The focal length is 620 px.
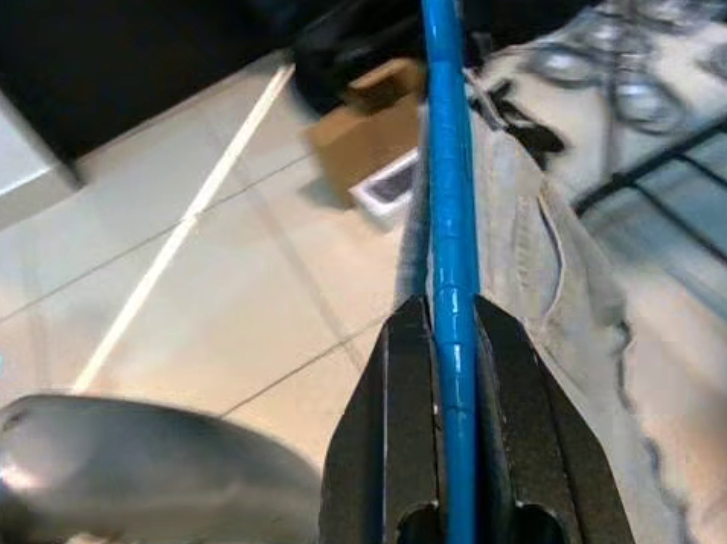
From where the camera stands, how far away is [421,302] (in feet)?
0.324

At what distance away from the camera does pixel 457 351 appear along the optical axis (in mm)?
90

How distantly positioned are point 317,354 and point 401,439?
1.155 metres

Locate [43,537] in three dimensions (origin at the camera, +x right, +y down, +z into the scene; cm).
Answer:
(-18.1, 15.0, 36.6)

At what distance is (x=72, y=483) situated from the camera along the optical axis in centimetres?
36.1

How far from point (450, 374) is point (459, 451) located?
0.036 feet

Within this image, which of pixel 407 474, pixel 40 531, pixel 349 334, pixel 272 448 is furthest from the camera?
pixel 349 334

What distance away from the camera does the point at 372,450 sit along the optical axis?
7.4 centimetres

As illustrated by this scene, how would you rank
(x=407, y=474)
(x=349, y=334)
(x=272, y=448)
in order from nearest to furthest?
(x=407, y=474), (x=272, y=448), (x=349, y=334)

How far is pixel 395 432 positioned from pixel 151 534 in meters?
0.392

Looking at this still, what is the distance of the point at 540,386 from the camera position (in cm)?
8.1

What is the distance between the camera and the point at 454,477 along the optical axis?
81 millimetres

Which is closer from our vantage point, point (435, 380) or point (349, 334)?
point (435, 380)

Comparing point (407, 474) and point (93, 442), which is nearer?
point (407, 474)

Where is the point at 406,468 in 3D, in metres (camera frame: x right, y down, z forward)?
(0.005, 0.022, 0.070)

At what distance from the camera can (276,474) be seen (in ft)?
1.645

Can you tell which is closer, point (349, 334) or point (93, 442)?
point (93, 442)

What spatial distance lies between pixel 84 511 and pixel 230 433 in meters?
0.124

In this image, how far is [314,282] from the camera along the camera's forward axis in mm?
1328

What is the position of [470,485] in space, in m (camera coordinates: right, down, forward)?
(0.014, 0.027, 0.080)

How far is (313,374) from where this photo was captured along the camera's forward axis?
3.920ft

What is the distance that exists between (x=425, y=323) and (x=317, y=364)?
1127 mm

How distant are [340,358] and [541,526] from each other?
45.00 inches
